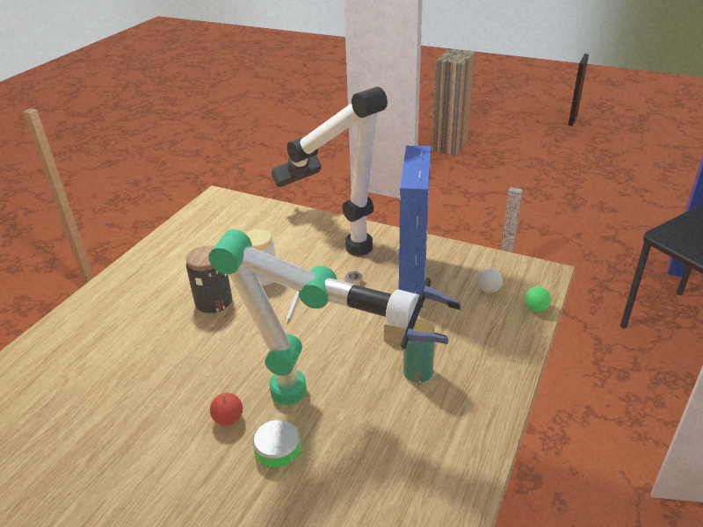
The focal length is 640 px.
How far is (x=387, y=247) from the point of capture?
1.676 m

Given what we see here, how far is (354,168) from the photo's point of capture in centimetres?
150.5

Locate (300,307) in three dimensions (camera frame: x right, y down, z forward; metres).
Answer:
(-0.117, 0.103, 1.489)

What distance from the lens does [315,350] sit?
1.374 meters

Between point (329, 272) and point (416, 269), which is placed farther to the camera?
point (416, 269)

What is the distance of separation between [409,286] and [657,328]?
1.707 metres

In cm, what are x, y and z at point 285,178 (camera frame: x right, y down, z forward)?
(-17.6, -22.5, 170.2)

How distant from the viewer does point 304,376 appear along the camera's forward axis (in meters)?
1.270

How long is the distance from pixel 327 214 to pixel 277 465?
849 millimetres

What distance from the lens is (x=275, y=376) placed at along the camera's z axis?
126.8 cm

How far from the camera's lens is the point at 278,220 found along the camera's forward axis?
5.898 ft

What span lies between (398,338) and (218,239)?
62.6 centimetres

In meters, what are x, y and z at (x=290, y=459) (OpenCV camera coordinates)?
(-0.108, 0.347, 1.133)

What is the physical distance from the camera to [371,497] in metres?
1.082

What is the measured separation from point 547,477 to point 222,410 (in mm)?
1365

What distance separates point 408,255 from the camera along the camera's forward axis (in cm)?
139.2

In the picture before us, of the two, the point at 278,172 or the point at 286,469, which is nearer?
the point at 286,469

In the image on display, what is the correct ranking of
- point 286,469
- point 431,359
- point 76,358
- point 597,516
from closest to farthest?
point 286,469 < point 431,359 < point 76,358 < point 597,516

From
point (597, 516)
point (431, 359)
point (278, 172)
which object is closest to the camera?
point (431, 359)

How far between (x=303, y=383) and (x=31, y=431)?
1.719ft

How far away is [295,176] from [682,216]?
1671 millimetres

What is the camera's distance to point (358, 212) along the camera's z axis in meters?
1.569
